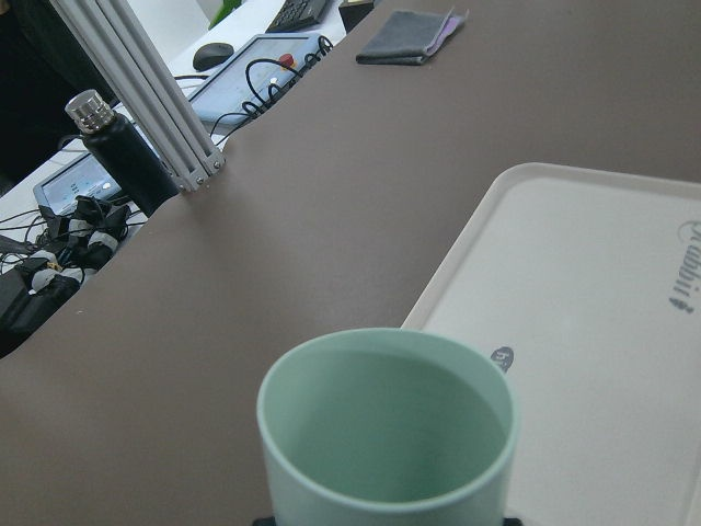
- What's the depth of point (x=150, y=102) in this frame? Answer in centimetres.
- 58.7 cm.
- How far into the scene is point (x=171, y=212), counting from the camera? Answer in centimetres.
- 65.2 cm.
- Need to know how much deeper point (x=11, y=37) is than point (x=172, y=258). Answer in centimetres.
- 69.3 cm.
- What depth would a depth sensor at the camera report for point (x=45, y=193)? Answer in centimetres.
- 100.3 cm.
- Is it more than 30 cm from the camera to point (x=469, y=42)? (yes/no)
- Yes.
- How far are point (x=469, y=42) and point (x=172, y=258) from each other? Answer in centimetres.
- 48.9 cm.
